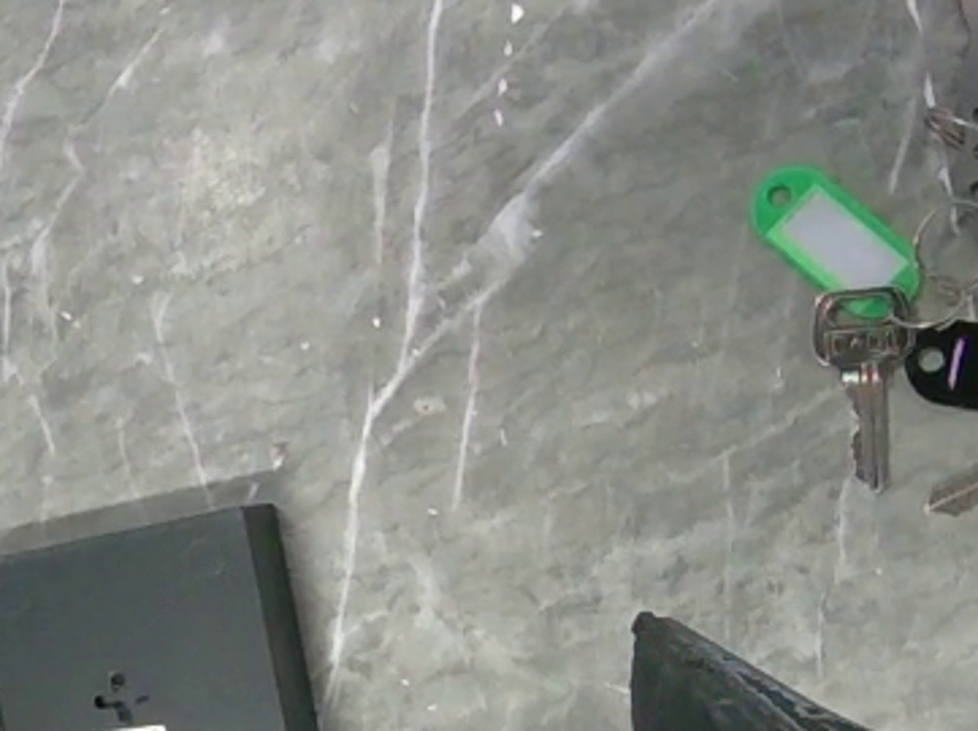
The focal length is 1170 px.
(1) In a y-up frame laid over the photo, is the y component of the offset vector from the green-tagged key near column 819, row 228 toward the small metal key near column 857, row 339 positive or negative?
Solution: negative
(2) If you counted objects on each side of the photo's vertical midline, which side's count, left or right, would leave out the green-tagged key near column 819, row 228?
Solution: left
